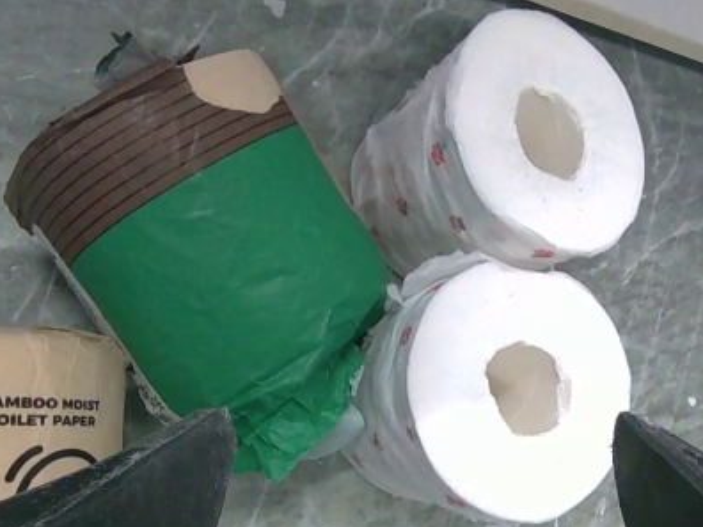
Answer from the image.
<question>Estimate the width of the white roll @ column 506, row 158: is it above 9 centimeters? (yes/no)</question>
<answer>Yes.</answer>
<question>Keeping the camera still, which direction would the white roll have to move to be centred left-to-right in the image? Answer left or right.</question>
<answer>Left.</answer>
